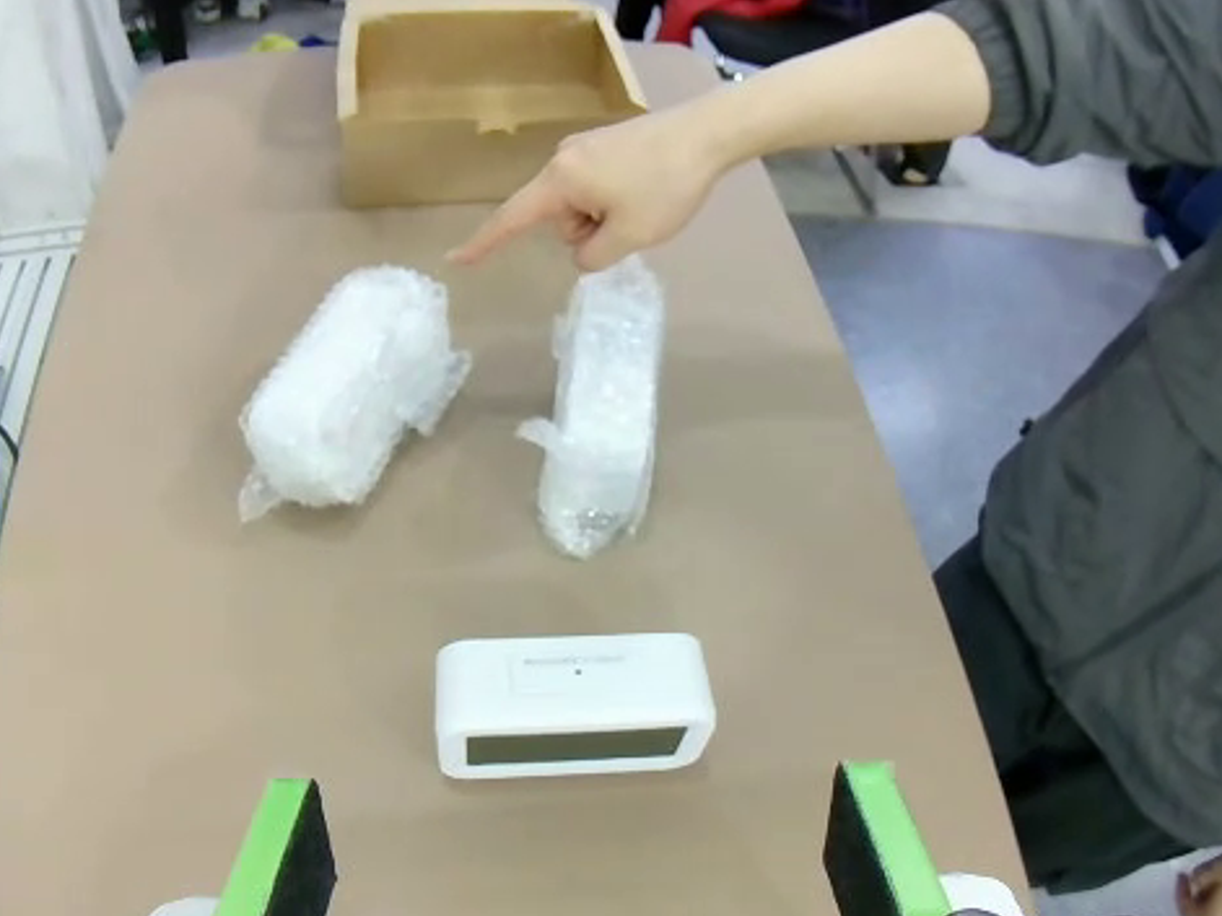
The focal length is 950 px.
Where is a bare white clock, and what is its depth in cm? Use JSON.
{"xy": [577, 704], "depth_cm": 43.8}
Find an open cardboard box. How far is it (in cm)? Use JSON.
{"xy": [478, 55], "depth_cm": 82.0}
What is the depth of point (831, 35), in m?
2.04
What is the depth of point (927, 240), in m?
2.31
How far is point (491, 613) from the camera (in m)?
0.54
